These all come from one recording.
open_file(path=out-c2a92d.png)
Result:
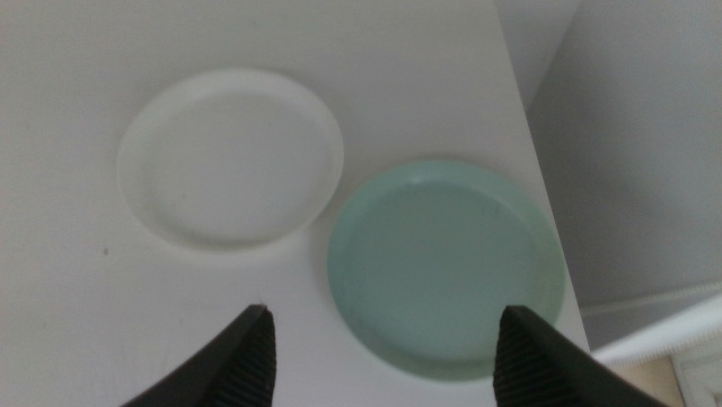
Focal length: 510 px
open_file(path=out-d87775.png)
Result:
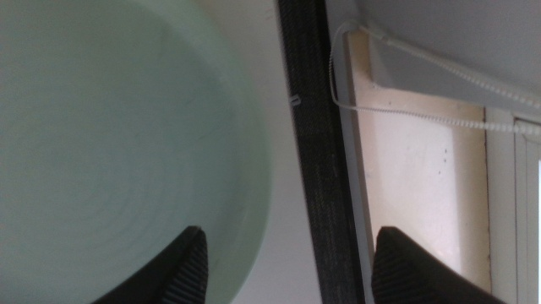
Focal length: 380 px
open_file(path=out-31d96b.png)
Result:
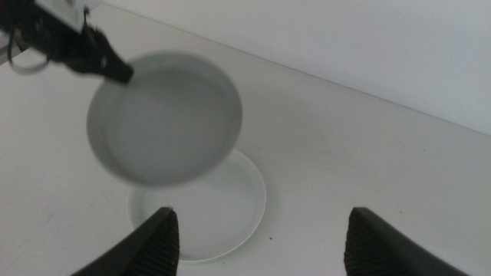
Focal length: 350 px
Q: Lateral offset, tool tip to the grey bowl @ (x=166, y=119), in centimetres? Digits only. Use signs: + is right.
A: -11.0
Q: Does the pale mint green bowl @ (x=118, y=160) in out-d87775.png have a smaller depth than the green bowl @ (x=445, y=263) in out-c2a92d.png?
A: Yes.
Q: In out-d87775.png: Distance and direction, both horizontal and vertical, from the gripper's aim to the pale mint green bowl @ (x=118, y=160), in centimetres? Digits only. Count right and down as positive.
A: [-7.6, -0.6]
